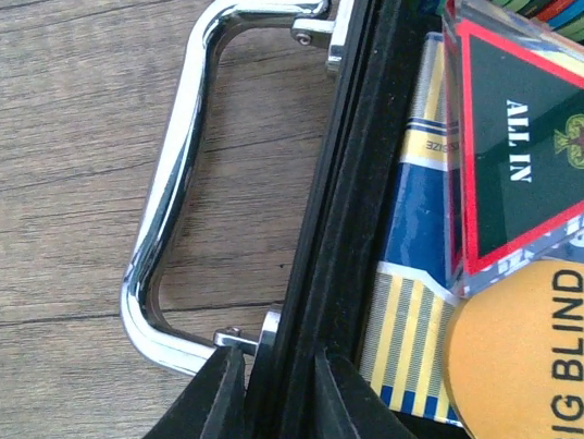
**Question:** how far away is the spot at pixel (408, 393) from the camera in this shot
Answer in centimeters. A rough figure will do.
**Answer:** 9

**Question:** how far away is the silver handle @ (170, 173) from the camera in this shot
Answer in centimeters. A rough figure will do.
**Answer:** 12

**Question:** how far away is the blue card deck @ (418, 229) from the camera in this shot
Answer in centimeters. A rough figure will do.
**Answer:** 10

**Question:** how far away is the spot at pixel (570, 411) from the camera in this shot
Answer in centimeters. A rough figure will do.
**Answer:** 9

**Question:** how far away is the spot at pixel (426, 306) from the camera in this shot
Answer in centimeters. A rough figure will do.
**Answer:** 9

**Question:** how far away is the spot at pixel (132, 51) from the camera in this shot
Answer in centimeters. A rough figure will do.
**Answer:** 14

